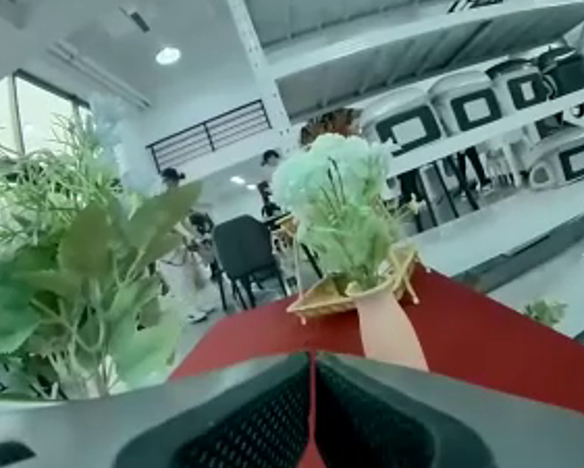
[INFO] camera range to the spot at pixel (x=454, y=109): 109 centimeters
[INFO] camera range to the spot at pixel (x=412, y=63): 124 centimeters
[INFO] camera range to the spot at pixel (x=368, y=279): 31 centimeters
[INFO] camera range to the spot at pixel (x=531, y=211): 117 centimeters
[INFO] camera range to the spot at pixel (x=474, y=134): 93 centimeters
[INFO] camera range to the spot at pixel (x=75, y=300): 16 centimeters
